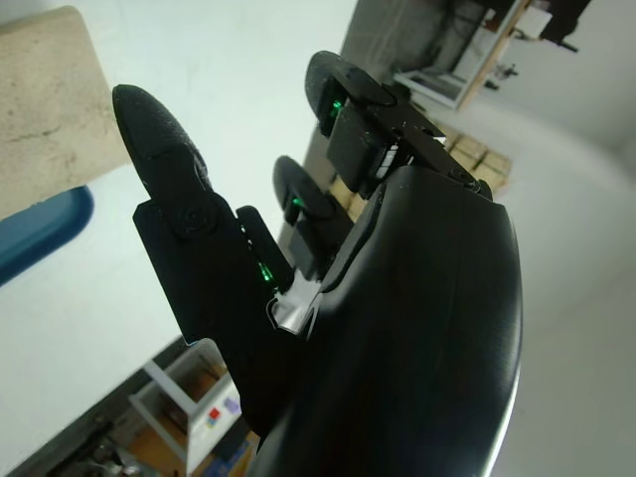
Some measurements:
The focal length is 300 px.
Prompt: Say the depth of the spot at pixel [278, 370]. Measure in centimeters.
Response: 6.6cm.

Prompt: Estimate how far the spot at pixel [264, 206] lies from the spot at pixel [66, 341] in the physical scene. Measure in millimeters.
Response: 319mm.

